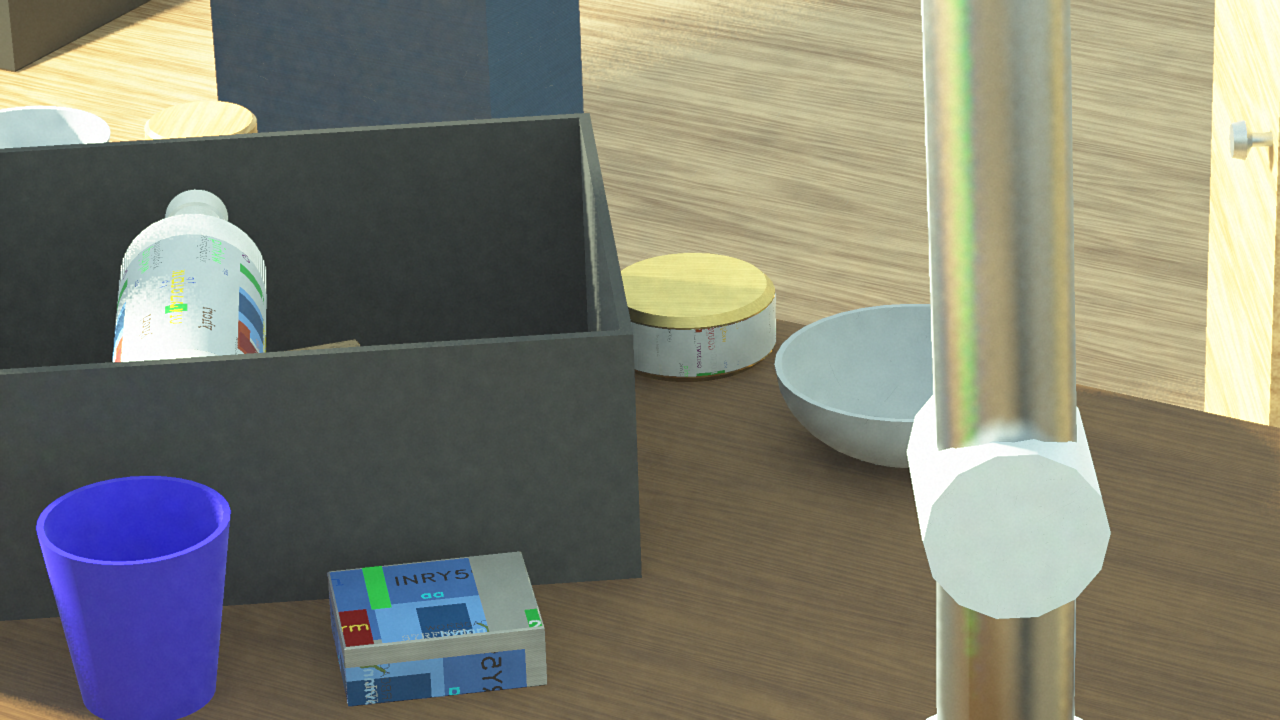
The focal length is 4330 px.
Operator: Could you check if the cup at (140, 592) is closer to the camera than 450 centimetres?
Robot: yes
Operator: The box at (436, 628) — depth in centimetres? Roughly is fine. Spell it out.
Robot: one hundred eighty-four centimetres
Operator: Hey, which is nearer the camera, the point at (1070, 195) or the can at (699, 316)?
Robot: the point at (1070, 195)
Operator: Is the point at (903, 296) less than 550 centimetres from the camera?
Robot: yes
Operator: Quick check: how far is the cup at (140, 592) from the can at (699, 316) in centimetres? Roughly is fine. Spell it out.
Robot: forty-one centimetres
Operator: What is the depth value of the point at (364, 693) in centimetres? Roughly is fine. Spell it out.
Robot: one hundred eighty-four centimetres
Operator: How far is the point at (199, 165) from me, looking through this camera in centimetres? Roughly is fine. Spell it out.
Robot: two hundred eleven centimetres
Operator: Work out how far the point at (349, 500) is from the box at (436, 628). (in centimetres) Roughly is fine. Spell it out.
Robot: ten centimetres
